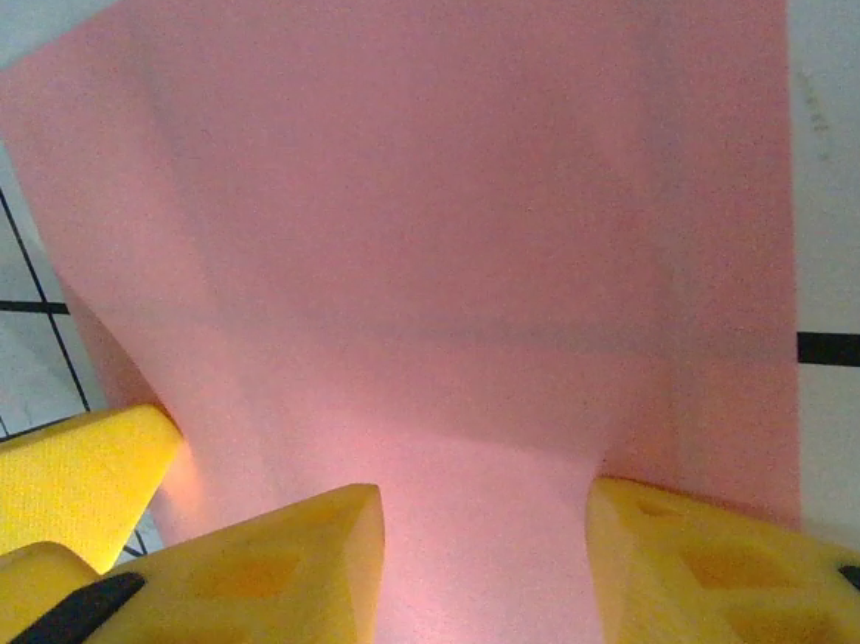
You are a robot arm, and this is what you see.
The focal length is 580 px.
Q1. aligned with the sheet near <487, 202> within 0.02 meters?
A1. no

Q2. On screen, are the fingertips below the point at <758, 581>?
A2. no

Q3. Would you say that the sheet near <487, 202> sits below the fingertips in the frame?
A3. no

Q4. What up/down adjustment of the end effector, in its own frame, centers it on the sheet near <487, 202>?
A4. up 0.047 meters

